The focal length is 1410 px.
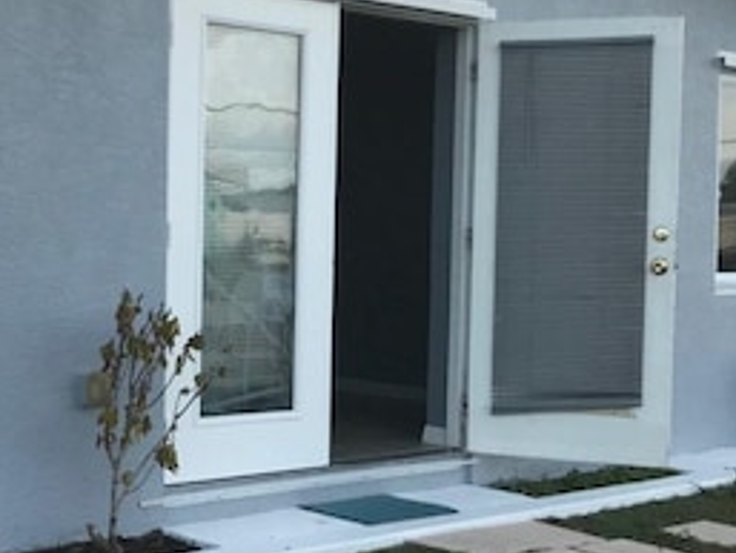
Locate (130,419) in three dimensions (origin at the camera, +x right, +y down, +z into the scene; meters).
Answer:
(-0.88, 0.53, 5.17)

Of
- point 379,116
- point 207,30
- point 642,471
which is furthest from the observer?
point 379,116

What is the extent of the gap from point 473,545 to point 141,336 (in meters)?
1.58

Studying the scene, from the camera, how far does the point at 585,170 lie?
677cm

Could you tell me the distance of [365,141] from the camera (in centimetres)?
983

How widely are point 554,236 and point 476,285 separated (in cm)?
43

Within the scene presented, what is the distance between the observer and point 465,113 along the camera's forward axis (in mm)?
6902

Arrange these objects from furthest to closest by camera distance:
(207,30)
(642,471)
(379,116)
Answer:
1. (379,116)
2. (642,471)
3. (207,30)

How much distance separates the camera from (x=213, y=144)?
5860 mm

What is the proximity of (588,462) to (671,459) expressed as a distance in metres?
1.14

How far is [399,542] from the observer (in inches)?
221

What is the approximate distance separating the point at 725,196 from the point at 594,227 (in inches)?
78.5

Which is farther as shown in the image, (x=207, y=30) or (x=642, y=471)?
(x=642, y=471)

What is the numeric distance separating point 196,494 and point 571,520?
5.55ft

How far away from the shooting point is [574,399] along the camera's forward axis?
22.4 ft

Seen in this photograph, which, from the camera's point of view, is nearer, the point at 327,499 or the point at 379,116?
the point at 327,499

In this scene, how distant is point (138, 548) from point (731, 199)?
15.3 ft

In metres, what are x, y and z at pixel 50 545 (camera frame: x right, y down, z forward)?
(-1.19, 1.01, 5.17)

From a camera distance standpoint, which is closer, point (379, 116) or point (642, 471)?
point (642, 471)

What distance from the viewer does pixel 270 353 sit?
615 cm

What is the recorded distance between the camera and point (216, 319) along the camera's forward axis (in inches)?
234

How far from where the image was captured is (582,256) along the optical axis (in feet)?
22.3

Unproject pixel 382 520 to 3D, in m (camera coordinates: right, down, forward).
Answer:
(0.06, 1.02, 5.90)
